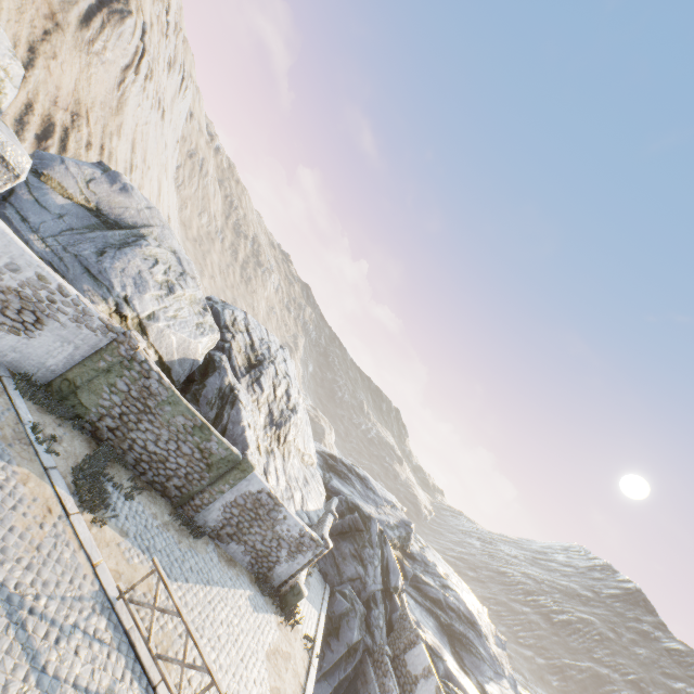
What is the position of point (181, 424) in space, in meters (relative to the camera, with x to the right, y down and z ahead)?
(-6.05, 2.84, 12.70)

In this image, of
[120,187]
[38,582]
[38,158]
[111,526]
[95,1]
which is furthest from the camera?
[95,1]

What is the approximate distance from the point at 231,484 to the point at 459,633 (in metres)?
27.7

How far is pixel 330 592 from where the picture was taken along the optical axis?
21.9 metres

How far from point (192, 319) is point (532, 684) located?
97667 millimetres

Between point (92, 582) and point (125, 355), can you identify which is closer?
point (92, 582)

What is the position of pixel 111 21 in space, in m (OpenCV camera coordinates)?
(-18.63, -25.74, 27.41)

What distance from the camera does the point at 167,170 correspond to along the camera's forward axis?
58.1m

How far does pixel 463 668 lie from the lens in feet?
88.0

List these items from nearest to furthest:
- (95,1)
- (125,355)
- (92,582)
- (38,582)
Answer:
(38,582)
(92,582)
(125,355)
(95,1)

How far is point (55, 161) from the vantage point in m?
12.9

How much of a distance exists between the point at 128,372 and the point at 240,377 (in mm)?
8243

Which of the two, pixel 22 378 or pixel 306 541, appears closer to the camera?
pixel 22 378

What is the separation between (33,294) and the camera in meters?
9.98

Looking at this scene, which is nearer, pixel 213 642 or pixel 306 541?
pixel 213 642

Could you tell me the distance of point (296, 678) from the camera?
1312 centimetres

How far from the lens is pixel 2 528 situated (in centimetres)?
740

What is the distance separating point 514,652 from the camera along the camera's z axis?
76812mm

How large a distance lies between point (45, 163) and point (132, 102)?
26124 mm

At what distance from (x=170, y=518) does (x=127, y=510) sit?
6.77ft

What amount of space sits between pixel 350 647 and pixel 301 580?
7.95 meters

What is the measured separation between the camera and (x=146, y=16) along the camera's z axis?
3331 centimetres

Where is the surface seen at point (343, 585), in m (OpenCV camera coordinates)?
(-0.25, 15.39, 22.44)
